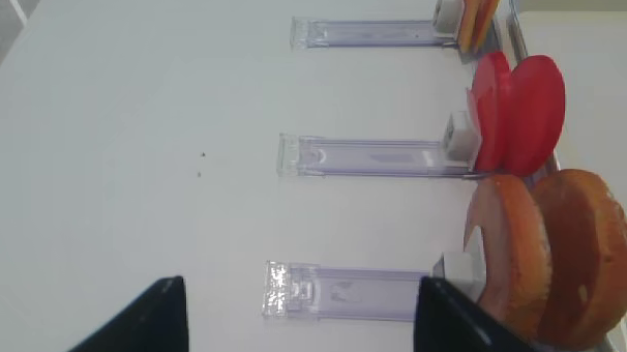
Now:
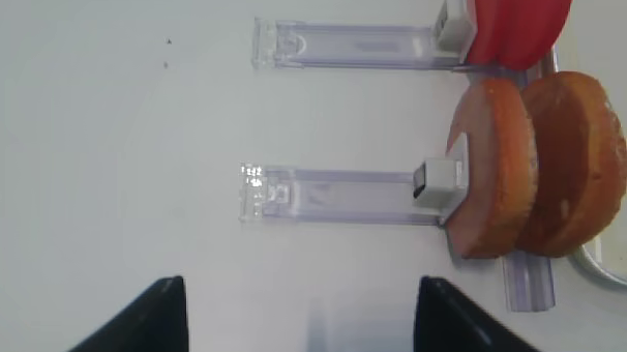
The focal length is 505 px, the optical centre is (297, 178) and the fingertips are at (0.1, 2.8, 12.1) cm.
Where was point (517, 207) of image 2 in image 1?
[535, 289]
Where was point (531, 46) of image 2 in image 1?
[533, 152]
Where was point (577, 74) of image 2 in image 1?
[578, 170]
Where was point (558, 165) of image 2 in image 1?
[570, 256]
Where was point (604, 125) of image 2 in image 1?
[609, 212]
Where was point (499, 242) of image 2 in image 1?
[522, 329]
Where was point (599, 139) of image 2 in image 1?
[605, 224]
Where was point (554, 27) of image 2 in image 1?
[552, 135]
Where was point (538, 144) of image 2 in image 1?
[550, 237]
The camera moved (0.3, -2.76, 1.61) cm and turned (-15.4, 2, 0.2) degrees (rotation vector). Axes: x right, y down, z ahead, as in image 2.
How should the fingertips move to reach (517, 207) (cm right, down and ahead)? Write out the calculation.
Match in image 1: (535, 289)
Lens distortion: small
Corrected for the turn = (535, 289) rotated by (15.4, -2, -0.2) degrees = (509, 150)
Shift in y = 150 − 207 = -57 px
Pixels from centre = 150 − 178 = -28 px
Depth = (focal length × move down − pixels from centre × move ahead) ÷ shift = (505 × (-2.76) − (-28) × 1.61) ÷ (-57) = (-1393.8 − (-45.08)) ÷ (-57) = -1348.72 ÷ (-57) = 23.7 cm
Right of the camera = (x − centre x) × depth ÷ focal length = (517 − 297) × 23.7 ÷ 505 = 10.3 cm
Down from the camera = (y − centre y) × depth ÷ focal length = (207 − 178) × 23.7 ÷ 505 = 1.4 cm
Offset = (right, down, depth) − fingertips = (10.3, 1.4, 23.7) − (0.1, 2.8, 12.1) = (10.2, -1.4, 11.6) cm
Would the fingertips close on that exact spot? no
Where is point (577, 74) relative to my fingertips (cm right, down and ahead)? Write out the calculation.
Match in image 1: (578, 170)
Lens distortion: small
Corrected for the turn = (578, 170) rotated by (15.4, -2, -0.2) degrees = (566, 31)
Shift in y = 31 − 74 = -43 px
Pixels from centre = 31 − 178 = -147 px
Depth = (focal length × move down − pixels from centre × move ahead) ÷ shift = (505 × (-2.76) − (-147) × 1.61) ÷ (-43) = (-1393.8 − (-236.67)) ÷ (-43) = -1157.13 ÷ (-43) = 26.9 cm
Right of the camera = (x − centre x) × depth ÷ focal length = (577 − 297) × 26.9 ÷ 505 = 14.9 cm
Down from the camera = (y − centre y) × depth ÷ focal length = (74 − 178) × 26.9 ÷ 505 = -5.5 cm
Offset = (right, down, depth) − fingertips = (14.9, -5.5, 26.9) − (0.1, 2.8, 12.1) = (14.8, -8.3, 14.8) cm
Would the fingertips close on that exact spot? no
